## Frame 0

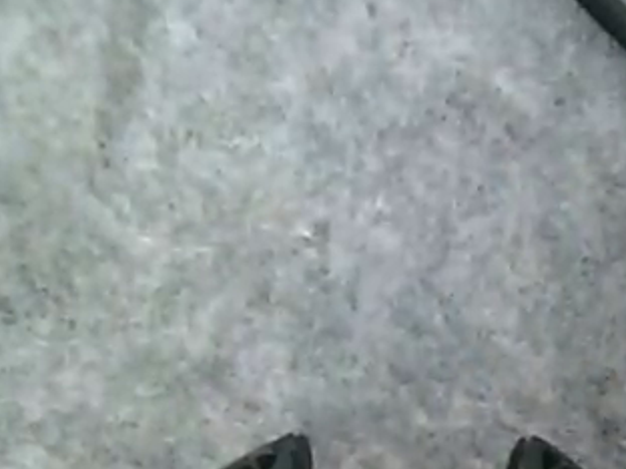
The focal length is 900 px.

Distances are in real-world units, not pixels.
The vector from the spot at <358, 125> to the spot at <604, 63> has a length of 4.3 centimetres.
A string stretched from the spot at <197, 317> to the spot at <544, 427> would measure 5.6 centimetres.
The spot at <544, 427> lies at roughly 13.8 centimetres from the camera.
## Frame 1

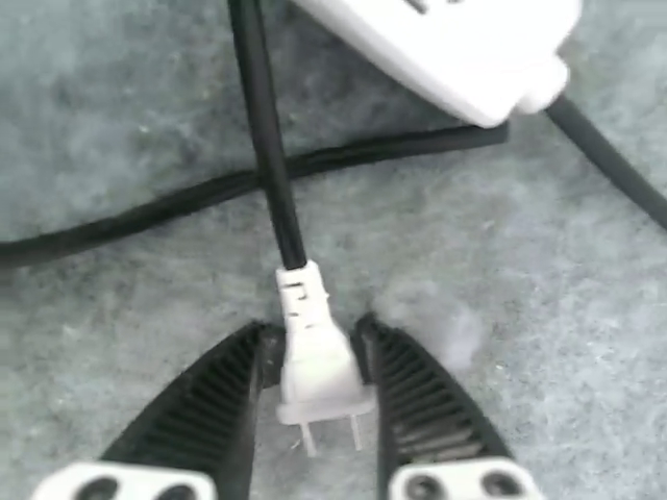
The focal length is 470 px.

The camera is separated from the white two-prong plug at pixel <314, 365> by 10.1 centimetres.
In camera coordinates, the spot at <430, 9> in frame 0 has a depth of 14.4 centimetres.
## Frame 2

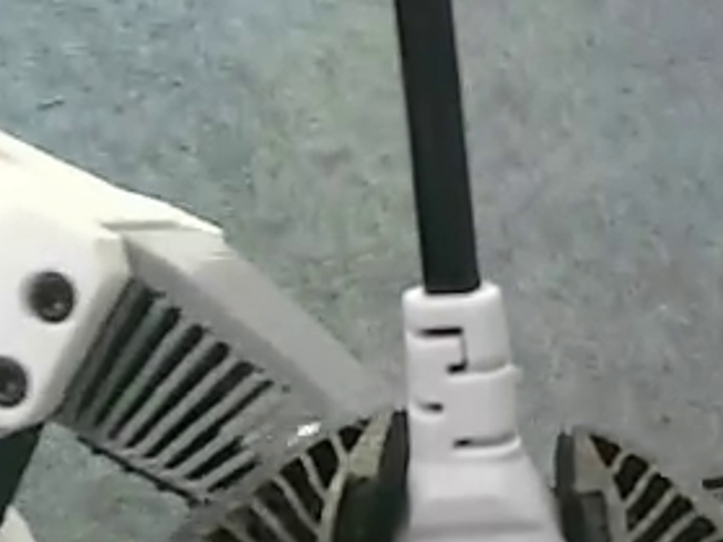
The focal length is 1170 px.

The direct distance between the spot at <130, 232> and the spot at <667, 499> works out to 6.5 centimetres.
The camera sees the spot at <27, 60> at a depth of 52.2 centimetres.
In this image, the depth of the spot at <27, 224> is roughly 12.7 centimetres.
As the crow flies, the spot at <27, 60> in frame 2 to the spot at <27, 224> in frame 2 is 41.7 centimetres.
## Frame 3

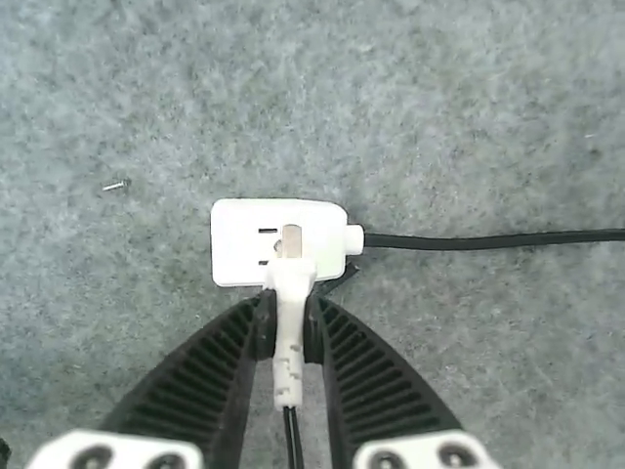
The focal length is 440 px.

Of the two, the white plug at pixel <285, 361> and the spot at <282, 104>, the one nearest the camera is the white plug at pixel <285, 361>.
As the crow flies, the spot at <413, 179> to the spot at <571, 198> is 6.6 centimetres.
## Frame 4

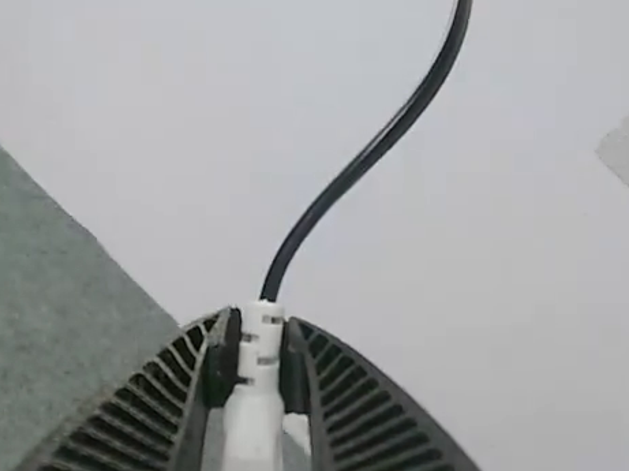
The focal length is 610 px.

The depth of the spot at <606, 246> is 44.5 centimetres.
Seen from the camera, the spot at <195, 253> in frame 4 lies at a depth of 54.5 centimetres.
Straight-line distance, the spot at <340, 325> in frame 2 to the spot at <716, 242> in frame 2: 18.5 centimetres.
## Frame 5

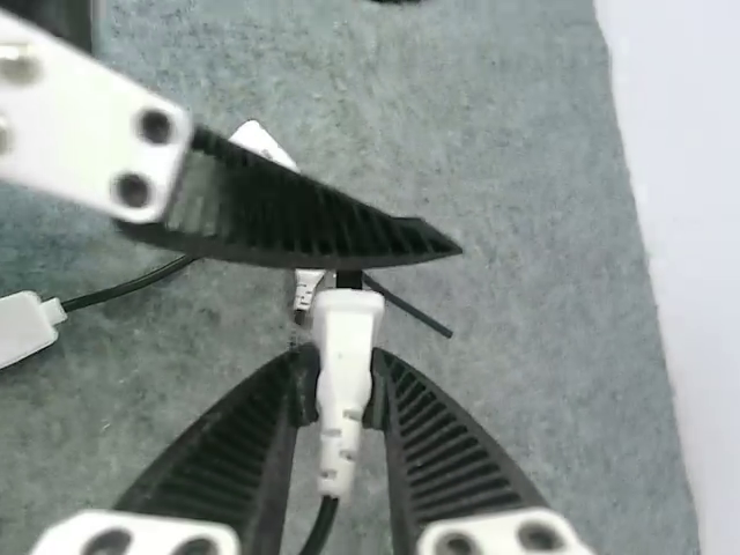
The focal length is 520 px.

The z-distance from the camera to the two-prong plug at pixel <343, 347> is 12.5 centimetres.
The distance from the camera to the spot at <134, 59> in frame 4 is 53.2 centimetres.
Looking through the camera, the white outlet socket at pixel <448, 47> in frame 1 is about 7.6 centimetres away.
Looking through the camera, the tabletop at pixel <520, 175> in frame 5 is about 41.7 centimetres away.
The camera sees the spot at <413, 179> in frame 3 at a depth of 17.3 centimetres.
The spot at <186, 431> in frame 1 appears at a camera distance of 8.3 centimetres.
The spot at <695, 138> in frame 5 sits 43.2 centimetres from the camera.
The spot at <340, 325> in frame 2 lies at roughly 46.5 centimetres from the camera.
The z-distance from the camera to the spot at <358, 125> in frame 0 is 14.0 centimetres.
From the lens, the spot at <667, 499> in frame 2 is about 10.3 centimetres away.
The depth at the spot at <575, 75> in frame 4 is 43.4 centimetres.
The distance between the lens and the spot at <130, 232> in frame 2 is 13.3 centimetres.
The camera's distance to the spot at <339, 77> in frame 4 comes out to 47.9 centimetres.
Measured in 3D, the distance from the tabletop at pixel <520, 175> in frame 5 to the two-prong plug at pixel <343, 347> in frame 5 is 33.1 centimetres.
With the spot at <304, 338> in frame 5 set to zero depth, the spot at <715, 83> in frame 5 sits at 9.6 centimetres.
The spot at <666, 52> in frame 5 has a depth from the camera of 43.9 centimetres.
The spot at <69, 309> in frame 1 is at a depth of 10.3 centimetres.
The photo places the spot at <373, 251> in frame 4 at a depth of 49.5 centimetres.
